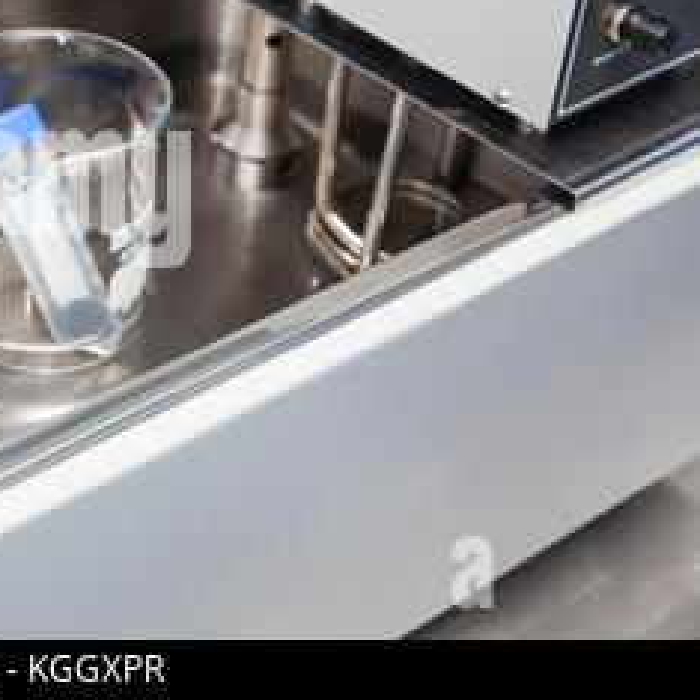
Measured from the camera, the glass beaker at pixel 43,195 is 108 centimetres away.
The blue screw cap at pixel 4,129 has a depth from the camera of 107 centimetres.
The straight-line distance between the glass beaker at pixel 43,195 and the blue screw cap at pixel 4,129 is 3 centimetres.
